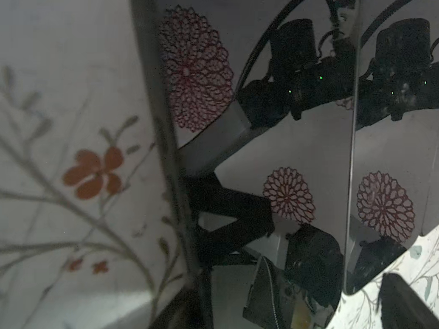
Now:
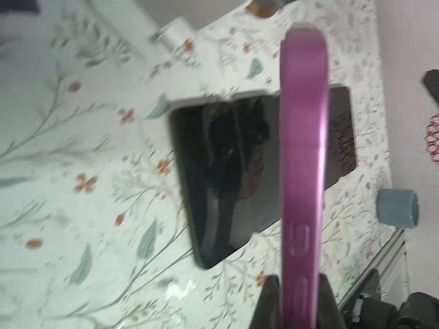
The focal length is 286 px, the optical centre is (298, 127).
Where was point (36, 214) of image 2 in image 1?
out of view
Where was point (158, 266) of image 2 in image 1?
out of view
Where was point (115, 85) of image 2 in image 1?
out of view
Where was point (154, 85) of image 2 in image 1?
out of view
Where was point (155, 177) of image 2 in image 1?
[63, 208]
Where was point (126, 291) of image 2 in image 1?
out of view
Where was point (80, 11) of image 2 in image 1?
out of view
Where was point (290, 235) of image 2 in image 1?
moved
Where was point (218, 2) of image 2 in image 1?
out of view
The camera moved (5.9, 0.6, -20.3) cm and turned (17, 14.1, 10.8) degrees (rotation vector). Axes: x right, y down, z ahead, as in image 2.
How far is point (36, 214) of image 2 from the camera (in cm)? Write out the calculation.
In image 1: out of view, so can't triangulate
Depth ≈ 18.2 cm
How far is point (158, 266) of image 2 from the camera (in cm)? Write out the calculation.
In image 1: out of view, so can't triangulate
Depth ≈ 24.2 cm
